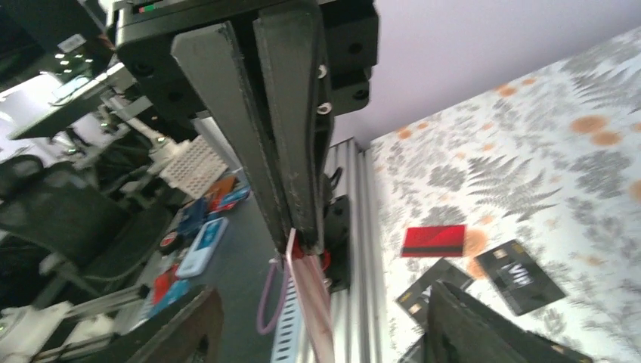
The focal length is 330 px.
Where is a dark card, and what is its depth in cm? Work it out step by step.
Position in the image: (528, 289)
Endpoints: (499, 246), (541, 306)
Apparent size = sqrt((541 - 499)^2 + (306 - 246)^2) = 73 px
Actual size: about 7.9 cm
Distance from the camera = focal length * actual size / apparent size = 330 * 7.9 / 73 = 35.7 cm
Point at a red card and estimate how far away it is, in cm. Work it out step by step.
Position in the image: (437, 241)
Endpoints: (404, 240), (463, 240)
Apparent size = 463 - 404 = 59 px
Actual size: about 8.1 cm
Distance from the camera = focal length * actual size / apparent size = 330 * 8.1 / 59 = 45.3 cm
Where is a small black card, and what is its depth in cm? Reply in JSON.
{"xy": [444, 271], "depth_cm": 40.8}
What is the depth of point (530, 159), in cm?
46.7
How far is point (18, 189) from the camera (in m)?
1.742
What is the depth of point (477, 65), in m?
0.650
